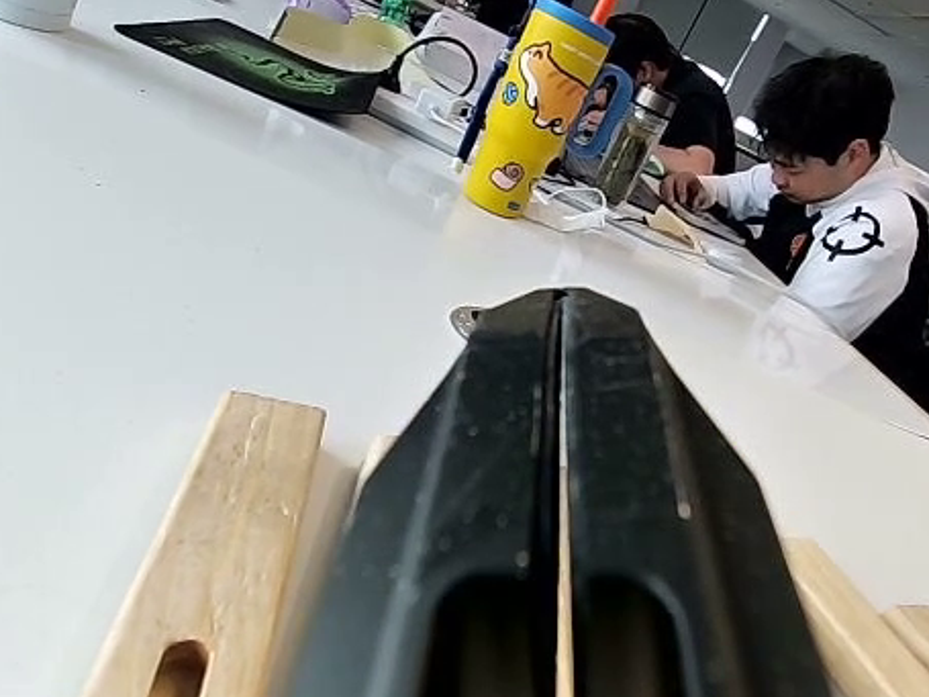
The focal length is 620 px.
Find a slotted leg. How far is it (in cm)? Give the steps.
Position in the image: (215, 571)
Edges: (151, 544), (288, 586)
Span in the image = sqrt((288 - 151)**2 + (586 - 544)**2) = 143 px
Physical span ~ 3.5 cm
Depth = focal length * physical span / span in the image = 620 * 3.5 / 143 = 15.2 cm
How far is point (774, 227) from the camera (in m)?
1.250
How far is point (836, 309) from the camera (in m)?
1.010
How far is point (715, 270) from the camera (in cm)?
88.6
